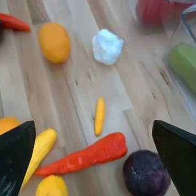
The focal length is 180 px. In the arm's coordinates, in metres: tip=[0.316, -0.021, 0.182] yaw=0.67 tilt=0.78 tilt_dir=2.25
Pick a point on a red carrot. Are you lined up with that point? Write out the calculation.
Red carrot: pixel (84, 155)
Going straight down, the gripper lands at: (86, 157)
Offset right in the image ≈ -0.004 m
Offset up in the image ≈ 0.002 m
Image right, in the arm's axes = (cos(yaw), sin(yaw)) = (cos(0.67), sin(0.67)) = (0.784, 0.621)
Image up, in the arm's axes = (-sin(yaw), cos(yaw)) = (-0.621, 0.784)
Move = offset right × image right + offset up × image up = -0.004 × (0.784, 0.621) + 0.002 × (-0.621, 0.784) = (-0.004, -0.001) m
Goal = tip + move = (0.316, -0.021) + (-0.004, -0.001) = (0.312, -0.022) m
Length of the move = √((-0.004)² + (-0.001)²) = 0.004 m
Lined up (within 0.02 m)? 0.004 < 0.02, so yes
